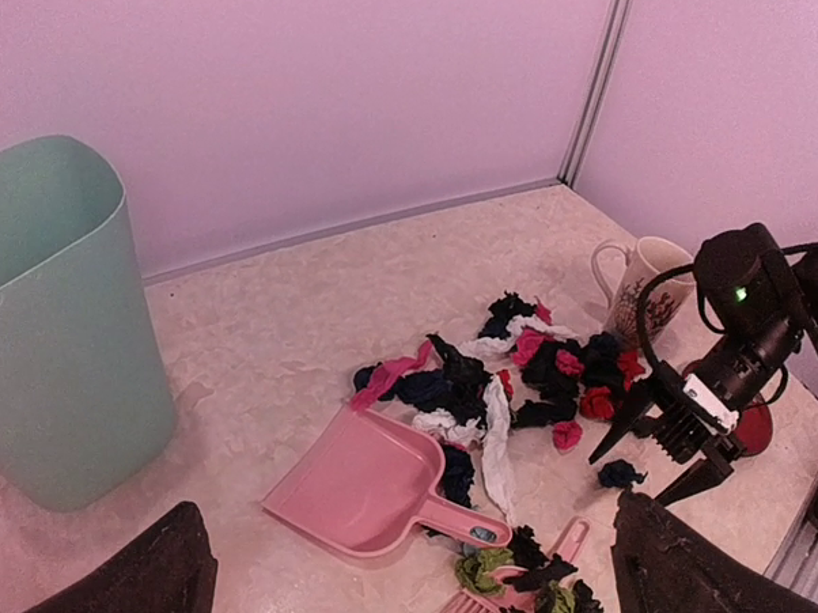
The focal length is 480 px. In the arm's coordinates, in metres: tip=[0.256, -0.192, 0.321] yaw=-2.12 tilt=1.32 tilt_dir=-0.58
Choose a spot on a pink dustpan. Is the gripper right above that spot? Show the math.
Pink dustpan: pixel (360, 488)
Going straight down, the gripper lands: below the picture
Offset right in the picture ≈ -0.002 m
Offset up in the picture ≈ 0.161 m
Picture right, in the arm's axes = (cos(yaw), sin(yaw)) = (cos(-2.12), sin(-2.12)) = (-0.522, -0.853)
Picture up, in the arm's axes = (-sin(yaw), cos(yaw)) = (0.853, -0.522)
Move = offset right · picture right + offset up · picture up = -0.002 · (-0.522, -0.853) + 0.161 · (0.853, -0.522) = (0.138, -0.082) m
Target = tip + move = (0.256, -0.192) + (0.138, -0.082) = (0.394, -0.274) m
Length of the move = √(0.138² + (-0.082)²) = 0.161 m
Lined up (within 0.02 m)? 0.161 ≥ 0.02, so no
